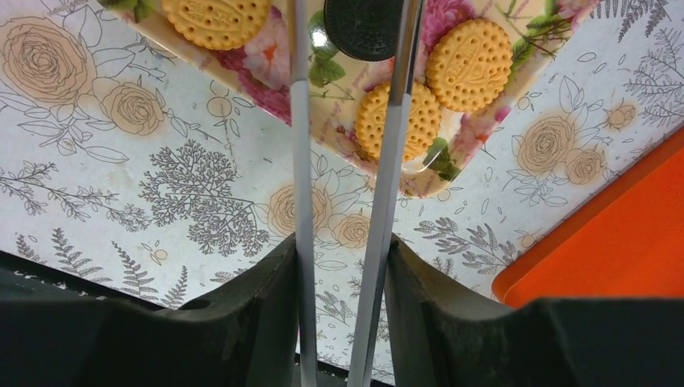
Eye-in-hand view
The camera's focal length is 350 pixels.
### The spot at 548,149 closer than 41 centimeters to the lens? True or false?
True

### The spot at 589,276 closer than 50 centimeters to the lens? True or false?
True

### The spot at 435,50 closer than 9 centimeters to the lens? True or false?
False

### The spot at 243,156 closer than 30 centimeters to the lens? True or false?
True

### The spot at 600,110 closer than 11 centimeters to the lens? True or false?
False

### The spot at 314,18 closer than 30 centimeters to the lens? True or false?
True

